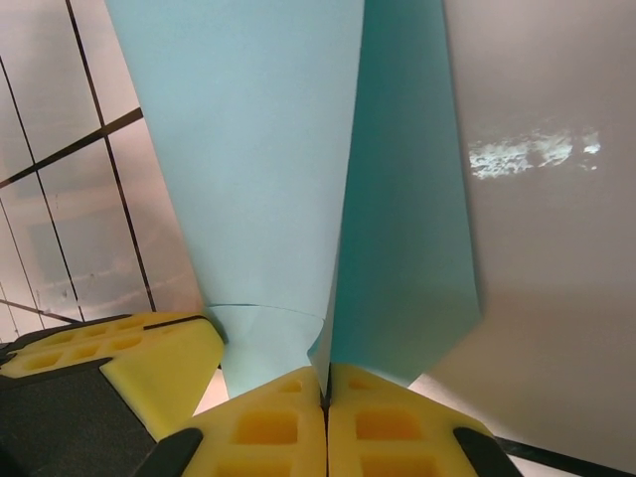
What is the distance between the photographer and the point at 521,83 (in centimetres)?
6.7

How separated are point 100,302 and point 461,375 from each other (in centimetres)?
20.2

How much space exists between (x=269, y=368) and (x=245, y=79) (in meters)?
0.091

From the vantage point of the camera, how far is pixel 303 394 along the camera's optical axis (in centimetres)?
7.5

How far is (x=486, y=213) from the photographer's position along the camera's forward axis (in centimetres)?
7.7

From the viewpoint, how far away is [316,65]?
0.295ft

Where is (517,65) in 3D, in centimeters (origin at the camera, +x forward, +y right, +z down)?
(6.7, 3.4, -3.1)

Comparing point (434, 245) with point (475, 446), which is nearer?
point (475, 446)

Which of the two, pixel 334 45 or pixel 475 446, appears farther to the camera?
pixel 334 45

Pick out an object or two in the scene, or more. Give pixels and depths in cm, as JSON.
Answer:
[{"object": "paper", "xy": [398, 218], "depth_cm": 8.7}]

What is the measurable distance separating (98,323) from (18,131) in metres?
0.157

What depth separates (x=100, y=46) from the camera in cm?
14.8

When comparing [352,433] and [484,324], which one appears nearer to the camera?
[352,433]

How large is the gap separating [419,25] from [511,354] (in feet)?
0.224

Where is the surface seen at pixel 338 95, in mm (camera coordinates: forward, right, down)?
(88, 5, -33)

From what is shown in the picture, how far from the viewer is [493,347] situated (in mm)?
83

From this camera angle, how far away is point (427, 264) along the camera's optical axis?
0.282 ft

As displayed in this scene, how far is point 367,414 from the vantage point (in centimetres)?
7.0
